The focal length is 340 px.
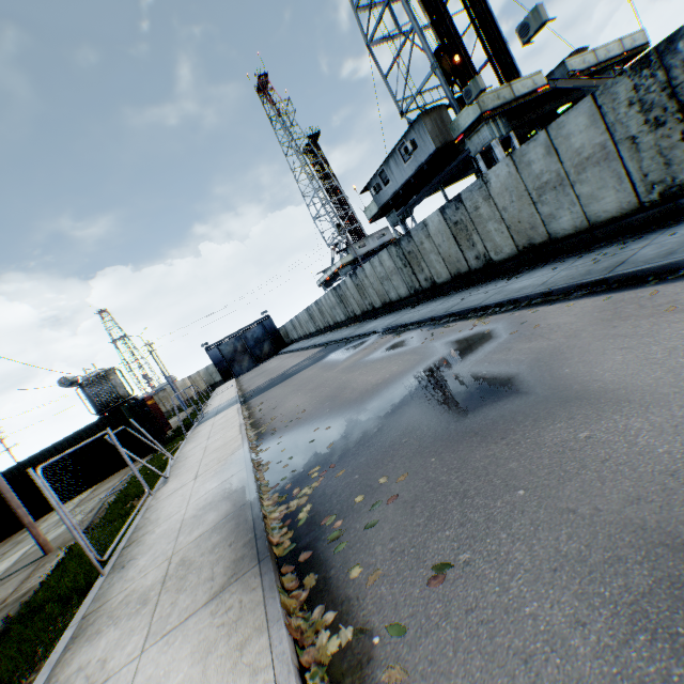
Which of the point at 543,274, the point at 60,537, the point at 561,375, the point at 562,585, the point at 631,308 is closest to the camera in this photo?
the point at 562,585

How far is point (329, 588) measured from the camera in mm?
3238

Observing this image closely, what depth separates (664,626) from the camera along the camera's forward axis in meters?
1.79

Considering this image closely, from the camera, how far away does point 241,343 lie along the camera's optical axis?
53.4 m

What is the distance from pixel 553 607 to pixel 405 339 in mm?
10367

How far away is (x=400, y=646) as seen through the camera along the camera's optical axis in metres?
2.40

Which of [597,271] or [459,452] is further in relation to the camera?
[597,271]

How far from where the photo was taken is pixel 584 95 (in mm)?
19578

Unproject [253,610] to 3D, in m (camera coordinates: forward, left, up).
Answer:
(3.19, 0.82, -2.51)

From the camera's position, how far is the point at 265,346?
2144 inches

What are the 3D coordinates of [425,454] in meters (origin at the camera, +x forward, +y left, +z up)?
(4.52, -1.11, -1.49)

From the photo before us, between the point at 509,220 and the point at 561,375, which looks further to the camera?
the point at 509,220

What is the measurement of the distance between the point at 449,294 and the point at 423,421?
35.8ft

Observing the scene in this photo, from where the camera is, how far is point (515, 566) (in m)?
2.49

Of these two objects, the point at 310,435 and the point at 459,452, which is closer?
the point at 459,452

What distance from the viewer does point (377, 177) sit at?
71.1 feet

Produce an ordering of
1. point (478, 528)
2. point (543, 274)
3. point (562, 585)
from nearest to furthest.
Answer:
point (562, 585) → point (478, 528) → point (543, 274)

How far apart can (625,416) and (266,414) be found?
1130cm

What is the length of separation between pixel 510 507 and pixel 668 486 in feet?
3.63

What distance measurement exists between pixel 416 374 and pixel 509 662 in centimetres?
604

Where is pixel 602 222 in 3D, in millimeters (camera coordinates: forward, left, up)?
(9023, -6866, 3144)

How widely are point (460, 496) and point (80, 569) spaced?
7.36 metres

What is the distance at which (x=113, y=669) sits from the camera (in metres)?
3.46
